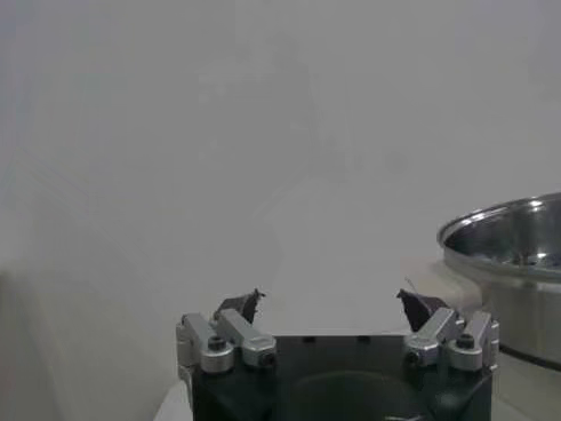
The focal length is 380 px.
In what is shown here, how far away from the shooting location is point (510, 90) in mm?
577

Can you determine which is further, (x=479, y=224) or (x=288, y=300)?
(x=288, y=300)

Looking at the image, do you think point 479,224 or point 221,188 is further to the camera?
point 221,188

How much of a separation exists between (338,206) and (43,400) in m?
0.628

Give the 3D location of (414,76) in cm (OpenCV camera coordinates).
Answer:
(21.5, -21.6, 58.8)

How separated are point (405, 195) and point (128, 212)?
18.16 inches

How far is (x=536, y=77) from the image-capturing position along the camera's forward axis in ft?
1.862

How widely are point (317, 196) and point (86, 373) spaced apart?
1.687 feet

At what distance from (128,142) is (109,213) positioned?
12.1 centimetres

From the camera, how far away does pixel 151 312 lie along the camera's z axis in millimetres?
668

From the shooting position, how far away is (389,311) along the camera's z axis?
655mm

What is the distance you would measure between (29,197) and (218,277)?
33.0 centimetres

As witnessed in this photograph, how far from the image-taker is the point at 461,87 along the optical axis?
58.5 centimetres

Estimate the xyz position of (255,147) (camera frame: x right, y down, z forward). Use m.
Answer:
(-0.040, -0.103, 0.618)

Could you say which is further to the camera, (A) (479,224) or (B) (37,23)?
(B) (37,23)

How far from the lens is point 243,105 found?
0.609m

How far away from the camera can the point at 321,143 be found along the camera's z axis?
0.613 meters

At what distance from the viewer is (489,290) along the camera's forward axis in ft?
0.943

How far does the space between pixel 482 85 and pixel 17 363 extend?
36.18 inches

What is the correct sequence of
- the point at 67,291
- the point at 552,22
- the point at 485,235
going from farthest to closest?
the point at 67,291 > the point at 552,22 > the point at 485,235

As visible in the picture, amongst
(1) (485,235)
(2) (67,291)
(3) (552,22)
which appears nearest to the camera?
(1) (485,235)

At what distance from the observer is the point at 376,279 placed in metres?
0.647

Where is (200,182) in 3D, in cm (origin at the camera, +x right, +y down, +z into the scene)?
(-13.0, -4.6, 63.0)
